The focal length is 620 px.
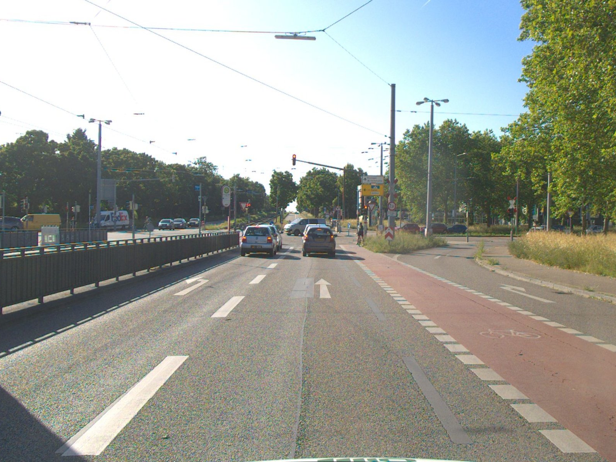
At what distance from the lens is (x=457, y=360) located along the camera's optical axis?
7.31m

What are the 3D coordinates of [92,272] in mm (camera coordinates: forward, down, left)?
(13701, 862, 4663)

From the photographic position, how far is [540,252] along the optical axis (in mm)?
26666

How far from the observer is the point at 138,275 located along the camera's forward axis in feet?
56.9

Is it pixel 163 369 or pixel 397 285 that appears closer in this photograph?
pixel 163 369

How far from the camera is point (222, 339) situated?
8.50 m

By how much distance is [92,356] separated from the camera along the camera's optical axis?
24.4ft

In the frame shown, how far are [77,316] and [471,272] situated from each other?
15.9 m

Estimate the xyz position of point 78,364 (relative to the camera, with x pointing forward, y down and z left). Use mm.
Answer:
(7061, 1424, 2561)

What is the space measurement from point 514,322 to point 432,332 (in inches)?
78.1

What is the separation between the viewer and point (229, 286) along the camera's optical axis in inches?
626

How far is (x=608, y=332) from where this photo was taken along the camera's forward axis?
9.52 meters

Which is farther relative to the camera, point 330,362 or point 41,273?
point 41,273

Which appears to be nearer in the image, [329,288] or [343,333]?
[343,333]

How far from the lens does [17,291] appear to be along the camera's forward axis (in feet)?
33.7

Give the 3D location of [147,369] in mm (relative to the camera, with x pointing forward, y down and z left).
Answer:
(6787, 1421, 1728)

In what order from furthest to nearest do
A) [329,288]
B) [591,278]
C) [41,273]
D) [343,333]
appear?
[591,278] → [329,288] → [41,273] → [343,333]

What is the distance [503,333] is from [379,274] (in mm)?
11113

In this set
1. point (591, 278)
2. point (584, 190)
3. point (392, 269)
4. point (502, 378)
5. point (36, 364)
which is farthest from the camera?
point (584, 190)

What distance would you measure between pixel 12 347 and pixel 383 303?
7.03 metres

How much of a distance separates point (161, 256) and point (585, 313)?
12.7m

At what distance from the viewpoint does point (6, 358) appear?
7.40 metres

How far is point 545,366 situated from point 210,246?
2291 centimetres
